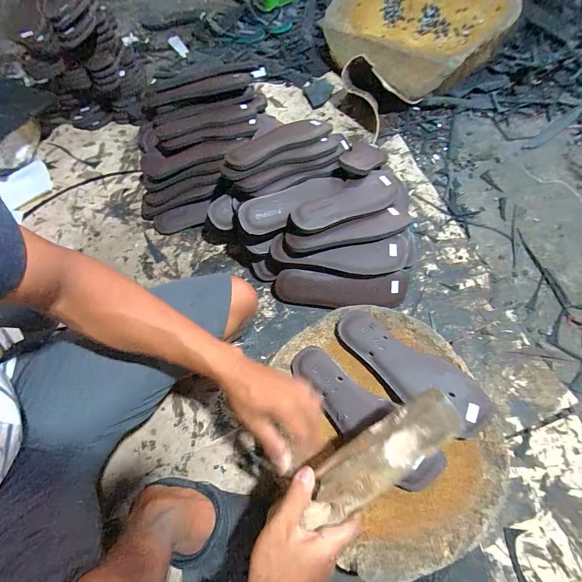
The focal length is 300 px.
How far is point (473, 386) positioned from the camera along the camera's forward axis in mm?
441

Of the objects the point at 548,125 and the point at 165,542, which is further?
the point at 548,125

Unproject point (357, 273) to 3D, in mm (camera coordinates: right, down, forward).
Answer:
(127, -33, 575)

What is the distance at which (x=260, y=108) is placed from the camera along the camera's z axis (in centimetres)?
74.8

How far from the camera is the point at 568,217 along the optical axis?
68.1 centimetres

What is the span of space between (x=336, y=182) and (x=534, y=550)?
0.666 meters

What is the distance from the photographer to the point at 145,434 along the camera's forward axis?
1.754ft

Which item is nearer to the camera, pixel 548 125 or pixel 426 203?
pixel 426 203

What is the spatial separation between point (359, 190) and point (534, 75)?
0.758 meters

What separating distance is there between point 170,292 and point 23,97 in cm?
122.9

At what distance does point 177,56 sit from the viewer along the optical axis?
1.027m

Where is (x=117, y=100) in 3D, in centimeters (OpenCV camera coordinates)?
(-47.8, -52.4, 82.6)

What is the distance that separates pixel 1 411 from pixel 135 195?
0.589 meters

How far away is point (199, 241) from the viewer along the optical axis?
694 mm

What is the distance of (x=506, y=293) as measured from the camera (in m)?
0.616

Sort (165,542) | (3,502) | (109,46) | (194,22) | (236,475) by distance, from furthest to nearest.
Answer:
(194,22)
(109,46)
(236,475)
(165,542)
(3,502)

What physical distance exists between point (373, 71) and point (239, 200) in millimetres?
548

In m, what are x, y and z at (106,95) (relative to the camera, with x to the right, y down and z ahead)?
(-0.498, -0.529, 0.811)

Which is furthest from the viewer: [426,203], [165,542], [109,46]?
[109,46]

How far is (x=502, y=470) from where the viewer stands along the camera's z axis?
16.02 inches

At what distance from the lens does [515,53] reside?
0.868 m

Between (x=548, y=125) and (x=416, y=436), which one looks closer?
(x=416, y=436)

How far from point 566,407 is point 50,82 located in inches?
54.86
